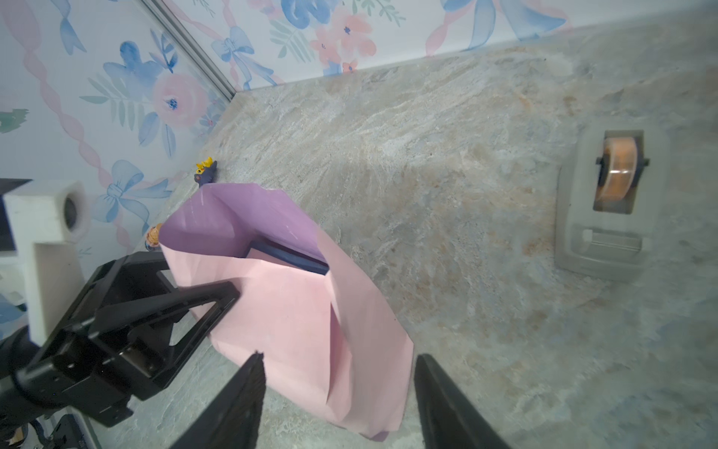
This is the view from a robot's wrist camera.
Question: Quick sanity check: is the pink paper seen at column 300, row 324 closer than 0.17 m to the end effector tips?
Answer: Yep

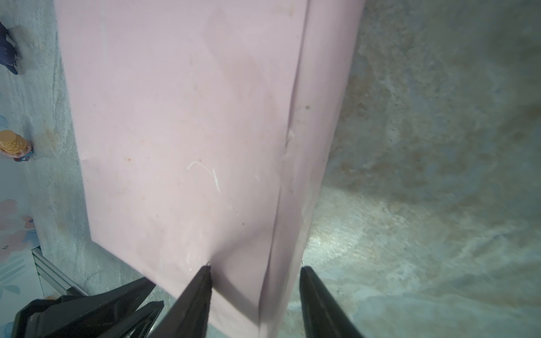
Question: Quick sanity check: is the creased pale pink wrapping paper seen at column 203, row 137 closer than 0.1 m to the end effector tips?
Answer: Yep

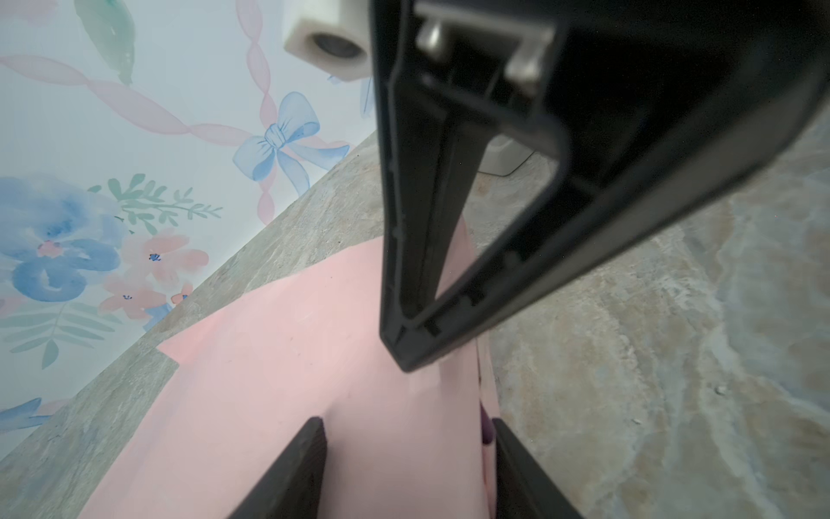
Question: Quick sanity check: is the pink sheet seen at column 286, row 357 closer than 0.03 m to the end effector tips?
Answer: Nope

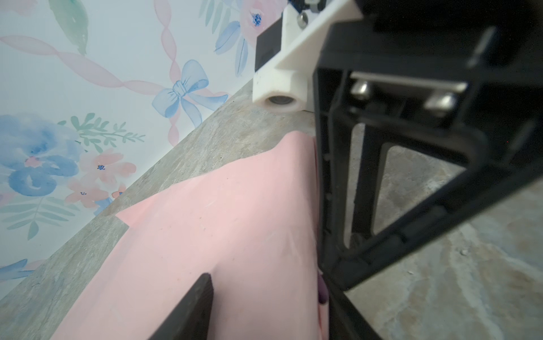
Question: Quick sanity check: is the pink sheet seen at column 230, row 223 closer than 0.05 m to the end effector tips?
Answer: Yep

